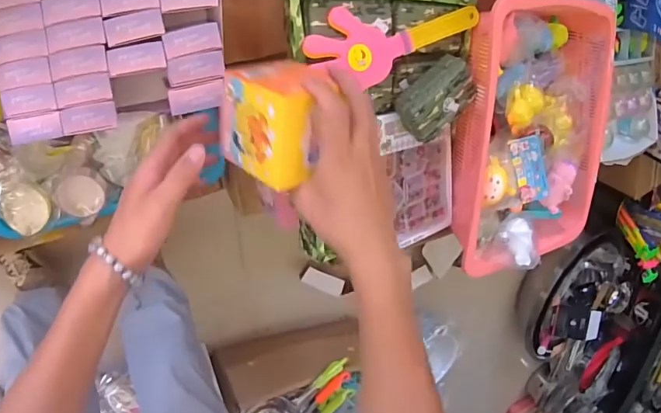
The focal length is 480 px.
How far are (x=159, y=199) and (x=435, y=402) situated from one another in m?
0.313

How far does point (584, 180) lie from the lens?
0.833 metres

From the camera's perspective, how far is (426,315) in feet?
4.933

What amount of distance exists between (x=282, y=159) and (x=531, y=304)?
1.687 metres

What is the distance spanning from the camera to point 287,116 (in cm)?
40.2

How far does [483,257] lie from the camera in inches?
30.06

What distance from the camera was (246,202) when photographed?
2.906 feet

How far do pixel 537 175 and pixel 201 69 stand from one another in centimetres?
54.8

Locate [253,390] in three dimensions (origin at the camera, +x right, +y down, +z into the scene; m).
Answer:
(-0.187, 0.491, 1.201)

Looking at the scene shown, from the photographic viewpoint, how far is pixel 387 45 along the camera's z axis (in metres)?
0.573

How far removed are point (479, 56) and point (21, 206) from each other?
753 millimetres

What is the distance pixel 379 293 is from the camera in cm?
41.4

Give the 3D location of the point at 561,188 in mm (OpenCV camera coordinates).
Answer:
(399, -26, 753)

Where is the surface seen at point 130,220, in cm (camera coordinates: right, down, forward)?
(-16.9, 1.3, 38.3)

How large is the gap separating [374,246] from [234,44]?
35.0 centimetres

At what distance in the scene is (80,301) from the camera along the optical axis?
1.170 ft

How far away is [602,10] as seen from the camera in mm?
644
